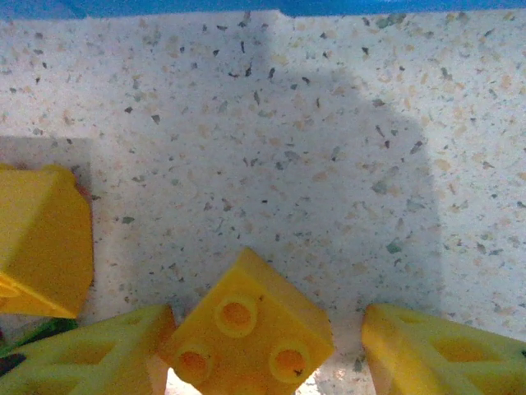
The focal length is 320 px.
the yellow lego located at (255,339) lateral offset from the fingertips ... 0.3 cm left
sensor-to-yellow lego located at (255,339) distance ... 7.6 cm
